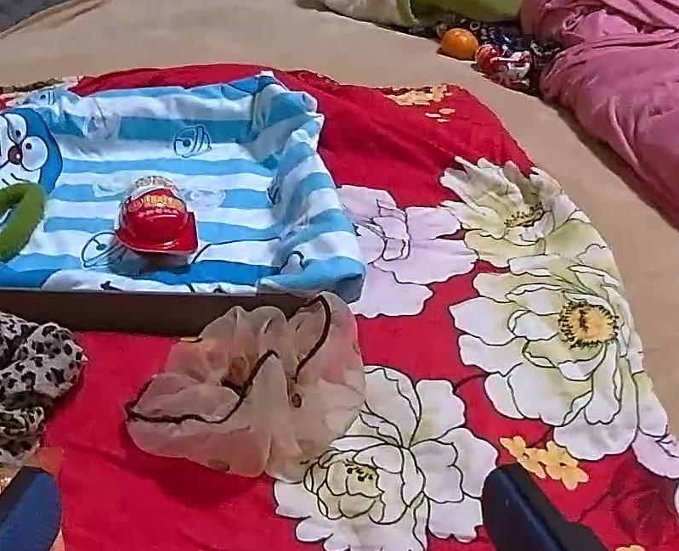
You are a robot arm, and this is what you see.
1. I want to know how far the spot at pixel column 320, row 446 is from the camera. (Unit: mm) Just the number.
213
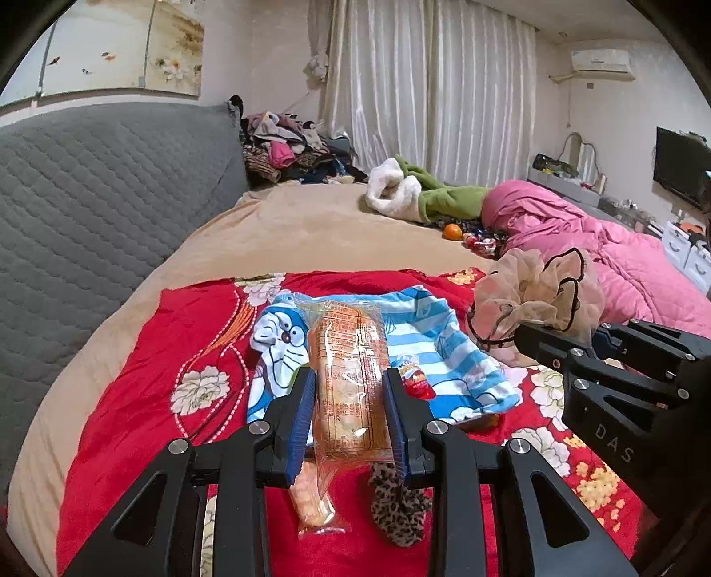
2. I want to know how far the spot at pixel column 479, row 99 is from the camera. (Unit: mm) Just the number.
1933
